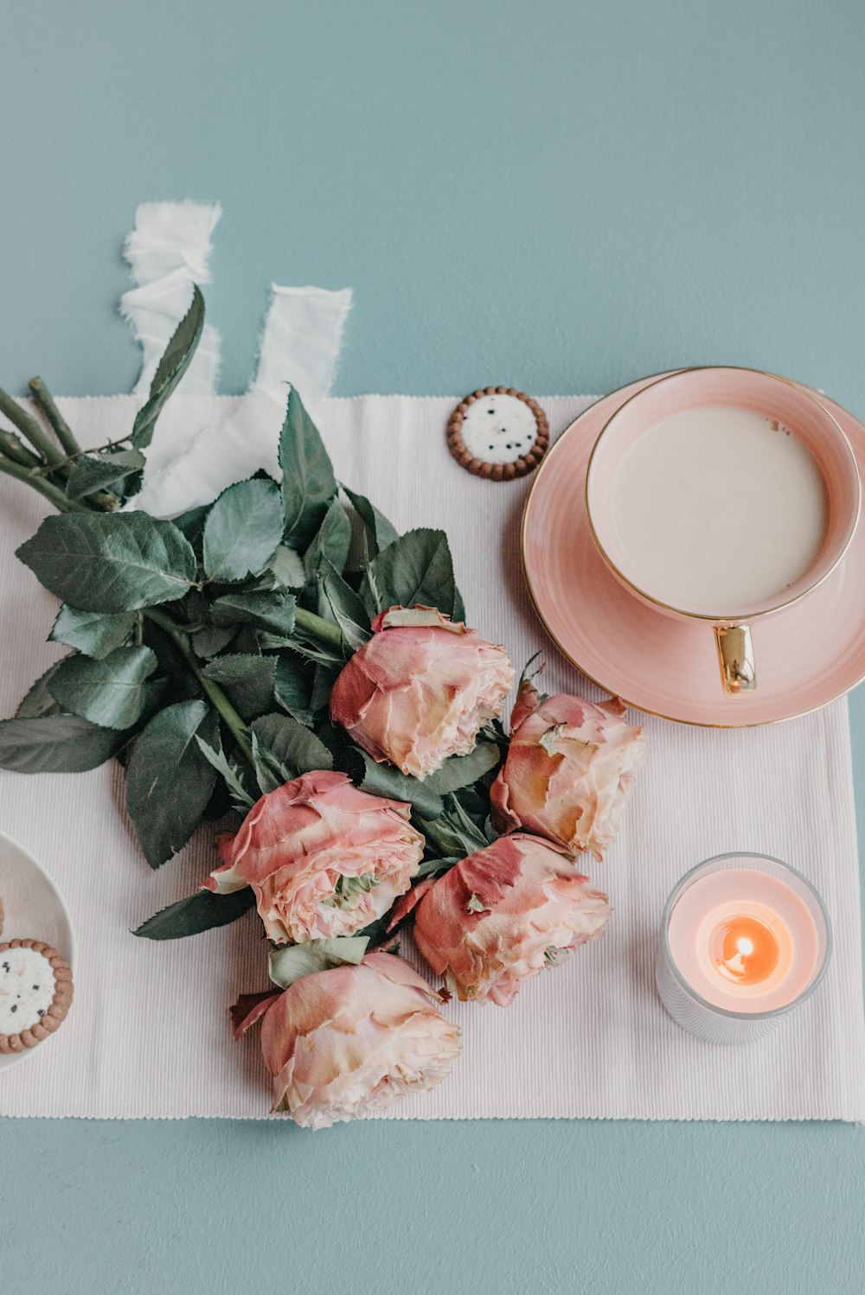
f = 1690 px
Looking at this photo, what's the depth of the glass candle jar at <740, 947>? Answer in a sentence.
From the lens, the glass candle jar at <740, 947> is about 75.4 centimeters away.

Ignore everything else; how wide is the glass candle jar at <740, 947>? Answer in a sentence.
The span of the glass candle jar at <740, 947> from edge to edge is 7.6 centimeters.

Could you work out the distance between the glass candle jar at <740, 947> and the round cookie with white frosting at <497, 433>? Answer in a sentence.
The distance from the glass candle jar at <740, 947> to the round cookie with white frosting at <497, 433> is 26.6 centimeters.

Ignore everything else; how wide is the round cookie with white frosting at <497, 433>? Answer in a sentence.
Width-wise, the round cookie with white frosting at <497, 433> comes in at 4.4 centimeters.

